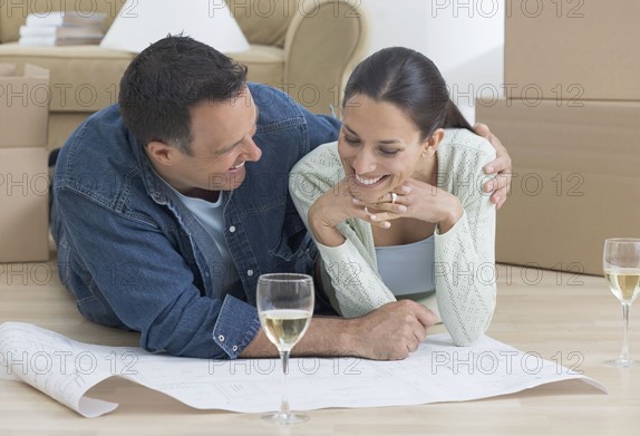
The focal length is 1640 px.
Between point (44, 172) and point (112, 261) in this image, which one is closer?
point (112, 261)

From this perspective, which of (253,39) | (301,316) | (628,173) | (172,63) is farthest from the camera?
(253,39)

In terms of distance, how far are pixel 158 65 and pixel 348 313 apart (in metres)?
0.53

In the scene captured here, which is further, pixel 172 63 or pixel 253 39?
pixel 253 39

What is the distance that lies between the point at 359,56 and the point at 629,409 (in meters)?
2.45

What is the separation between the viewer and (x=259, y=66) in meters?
4.65

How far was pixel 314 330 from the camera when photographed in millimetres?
2504

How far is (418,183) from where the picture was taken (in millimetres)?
2493

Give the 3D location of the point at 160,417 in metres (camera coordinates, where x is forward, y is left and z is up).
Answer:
(2.18, 0.21, -0.26)

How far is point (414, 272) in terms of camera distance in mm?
2773

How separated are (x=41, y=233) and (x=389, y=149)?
1.67 metres

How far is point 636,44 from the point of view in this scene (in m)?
3.59

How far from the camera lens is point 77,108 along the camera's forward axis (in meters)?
4.52

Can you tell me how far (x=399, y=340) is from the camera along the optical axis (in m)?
2.49

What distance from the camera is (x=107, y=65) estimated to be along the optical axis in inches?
180

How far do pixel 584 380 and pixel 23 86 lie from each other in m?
1.83

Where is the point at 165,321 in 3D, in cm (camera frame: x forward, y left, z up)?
(248, 23, -16)

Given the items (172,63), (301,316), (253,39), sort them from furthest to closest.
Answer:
(253,39) → (172,63) → (301,316)

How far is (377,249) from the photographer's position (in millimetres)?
2724

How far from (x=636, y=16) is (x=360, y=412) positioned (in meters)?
1.67

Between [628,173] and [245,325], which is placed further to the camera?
[628,173]

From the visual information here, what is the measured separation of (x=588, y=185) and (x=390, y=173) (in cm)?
139

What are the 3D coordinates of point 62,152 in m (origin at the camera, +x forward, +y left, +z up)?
(2.66, 0.42, 0.11)
